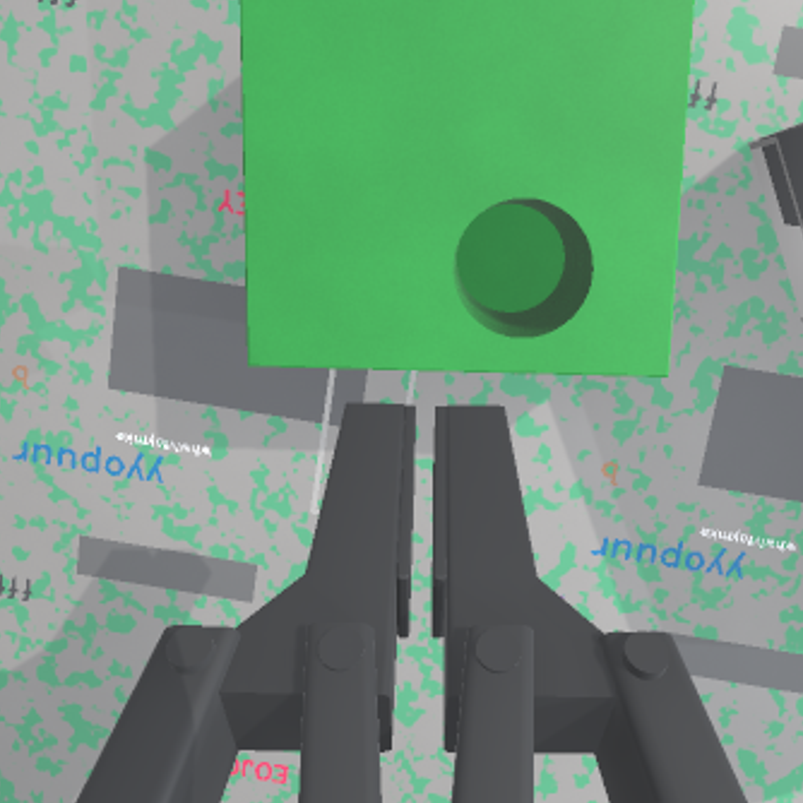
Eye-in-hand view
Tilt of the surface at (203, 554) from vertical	90°
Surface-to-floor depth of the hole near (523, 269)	0.048 metres
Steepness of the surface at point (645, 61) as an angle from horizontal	0°
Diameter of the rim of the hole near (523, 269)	0.029 metres
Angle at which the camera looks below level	76°
